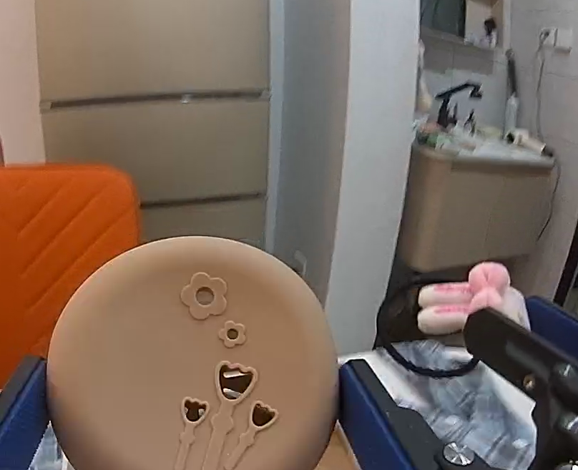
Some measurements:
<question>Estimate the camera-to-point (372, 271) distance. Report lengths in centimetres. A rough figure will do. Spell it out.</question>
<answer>one hundred thirty-nine centimetres</answer>
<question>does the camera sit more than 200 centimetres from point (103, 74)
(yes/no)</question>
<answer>no</answer>
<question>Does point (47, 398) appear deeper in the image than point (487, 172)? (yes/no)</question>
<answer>no</answer>
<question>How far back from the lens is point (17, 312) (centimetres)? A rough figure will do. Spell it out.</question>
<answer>fifty-two centimetres</answer>
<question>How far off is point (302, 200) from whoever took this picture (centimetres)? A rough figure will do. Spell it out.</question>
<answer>one hundred forty-six centimetres</answer>
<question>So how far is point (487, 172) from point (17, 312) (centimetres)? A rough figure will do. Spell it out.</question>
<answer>one hundred forty-three centimetres</answer>
